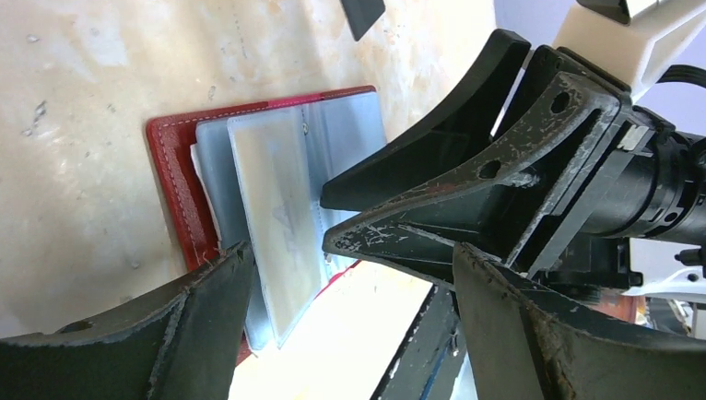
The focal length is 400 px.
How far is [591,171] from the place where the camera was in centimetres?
15.1

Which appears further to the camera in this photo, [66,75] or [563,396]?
[66,75]

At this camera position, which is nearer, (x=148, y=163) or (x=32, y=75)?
(x=32, y=75)

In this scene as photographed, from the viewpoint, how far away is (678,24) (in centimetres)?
13.7

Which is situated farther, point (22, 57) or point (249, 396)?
point (249, 396)

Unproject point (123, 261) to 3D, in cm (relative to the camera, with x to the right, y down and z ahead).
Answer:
(-7.6, 2.0, 13.1)

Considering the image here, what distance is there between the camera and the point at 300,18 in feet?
0.671

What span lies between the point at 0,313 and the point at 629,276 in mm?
438

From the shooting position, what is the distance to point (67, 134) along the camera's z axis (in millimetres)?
116

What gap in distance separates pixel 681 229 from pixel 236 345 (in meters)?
0.202

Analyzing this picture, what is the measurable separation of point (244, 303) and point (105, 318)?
58 millimetres

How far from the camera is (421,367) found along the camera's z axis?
0.341 metres

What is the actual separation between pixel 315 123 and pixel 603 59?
12.9 centimetres

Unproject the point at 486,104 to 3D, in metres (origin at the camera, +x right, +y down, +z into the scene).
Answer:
(0.063, -0.045, 0.188)

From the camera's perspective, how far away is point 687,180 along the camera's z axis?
6.95 inches

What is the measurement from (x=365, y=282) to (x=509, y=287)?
172 mm

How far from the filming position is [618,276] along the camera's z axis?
36.7cm

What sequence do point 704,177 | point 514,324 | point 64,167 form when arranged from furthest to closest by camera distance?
point 704,177, point 64,167, point 514,324

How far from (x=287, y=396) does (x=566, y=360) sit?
0.164 meters

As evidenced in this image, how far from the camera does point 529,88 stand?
176 mm

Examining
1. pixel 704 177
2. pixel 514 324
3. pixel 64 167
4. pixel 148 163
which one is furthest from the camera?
pixel 704 177

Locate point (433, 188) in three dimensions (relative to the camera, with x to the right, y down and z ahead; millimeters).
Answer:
(33, -5, 163)

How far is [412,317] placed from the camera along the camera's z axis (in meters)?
0.328
